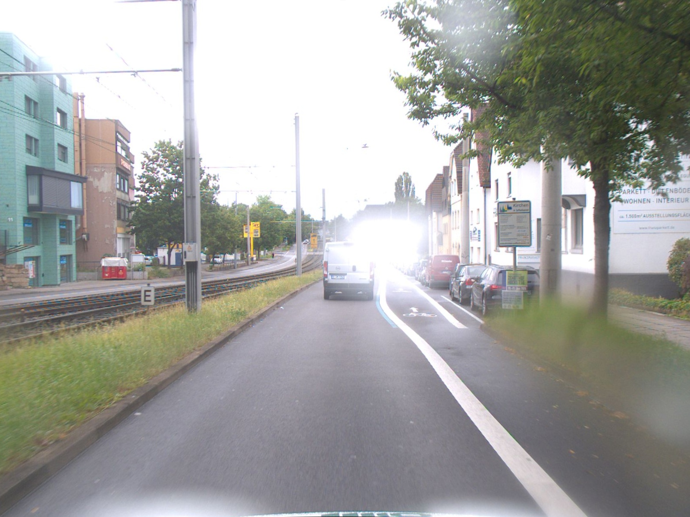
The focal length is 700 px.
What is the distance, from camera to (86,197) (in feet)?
242

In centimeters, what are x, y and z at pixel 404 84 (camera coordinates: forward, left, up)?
(1167, -100, 279)

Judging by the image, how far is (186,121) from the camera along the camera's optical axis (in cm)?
1648

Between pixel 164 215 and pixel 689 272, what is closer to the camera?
pixel 689 272

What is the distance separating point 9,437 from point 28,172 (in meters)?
53.6

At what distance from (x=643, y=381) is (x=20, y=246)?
51.6 metres

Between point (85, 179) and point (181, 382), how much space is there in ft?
231

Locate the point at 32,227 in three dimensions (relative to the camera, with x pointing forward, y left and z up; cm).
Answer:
(5532, 2494, 238)

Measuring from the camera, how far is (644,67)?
7742 mm

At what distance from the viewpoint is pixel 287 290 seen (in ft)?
101

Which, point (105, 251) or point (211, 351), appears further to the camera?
point (105, 251)

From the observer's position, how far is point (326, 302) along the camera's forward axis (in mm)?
26637

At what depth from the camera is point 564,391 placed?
8.49 m

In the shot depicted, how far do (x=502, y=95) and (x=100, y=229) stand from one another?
69642mm

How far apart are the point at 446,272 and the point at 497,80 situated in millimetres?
30936

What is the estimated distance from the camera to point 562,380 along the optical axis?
919cm

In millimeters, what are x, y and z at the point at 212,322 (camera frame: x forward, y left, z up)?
(14403, 2739, -1271)

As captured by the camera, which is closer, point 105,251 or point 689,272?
point 689,272

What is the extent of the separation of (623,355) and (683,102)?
3.14m

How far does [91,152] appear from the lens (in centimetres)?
7405

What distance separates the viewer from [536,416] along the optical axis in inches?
281

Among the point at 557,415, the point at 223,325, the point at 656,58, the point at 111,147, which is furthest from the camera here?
the point at 111,147

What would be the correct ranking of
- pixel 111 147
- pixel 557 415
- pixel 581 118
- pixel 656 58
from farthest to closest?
pixel 111 147 → pixel 581 118 → pixel 656 58 → pixel 557 415
